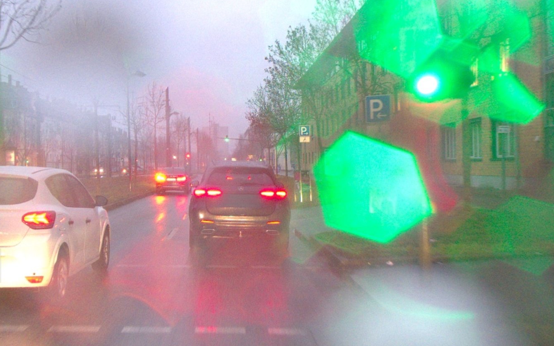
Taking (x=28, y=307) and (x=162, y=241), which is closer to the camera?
(x=28, y=307)

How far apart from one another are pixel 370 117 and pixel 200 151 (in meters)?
5.38

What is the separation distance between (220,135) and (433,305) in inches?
203

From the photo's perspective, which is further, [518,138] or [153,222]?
[518,138]

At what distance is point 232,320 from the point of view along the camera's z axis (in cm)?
1122

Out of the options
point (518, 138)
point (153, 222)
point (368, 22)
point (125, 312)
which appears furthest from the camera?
point (518, 138)

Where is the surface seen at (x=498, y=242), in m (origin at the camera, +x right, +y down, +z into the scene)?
(3.78, 1.13, 11.67)

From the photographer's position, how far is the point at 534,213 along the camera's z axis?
16716mm

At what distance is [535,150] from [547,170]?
2223 millimetres

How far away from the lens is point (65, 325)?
637 cm

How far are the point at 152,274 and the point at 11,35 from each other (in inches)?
406

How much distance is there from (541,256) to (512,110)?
21.5m

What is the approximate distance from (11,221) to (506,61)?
29.0 metres

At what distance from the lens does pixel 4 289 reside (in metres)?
6.24

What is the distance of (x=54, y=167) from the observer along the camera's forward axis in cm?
738

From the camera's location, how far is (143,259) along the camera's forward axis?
11.1 meters

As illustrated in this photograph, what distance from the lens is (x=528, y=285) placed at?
27.5 feet

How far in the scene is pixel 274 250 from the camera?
11479 millimetres

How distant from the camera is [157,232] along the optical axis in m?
11.3

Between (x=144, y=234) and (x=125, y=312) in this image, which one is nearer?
(x=125, y=312)

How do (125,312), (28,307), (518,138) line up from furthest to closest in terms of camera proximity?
1. (518,138)
2. (125,312)
3. (28,307)

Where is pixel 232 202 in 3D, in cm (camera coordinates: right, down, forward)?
(-76, 48, 1152)

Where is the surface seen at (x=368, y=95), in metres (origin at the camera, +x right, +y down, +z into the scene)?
(2.10, -1.69, 15.43)
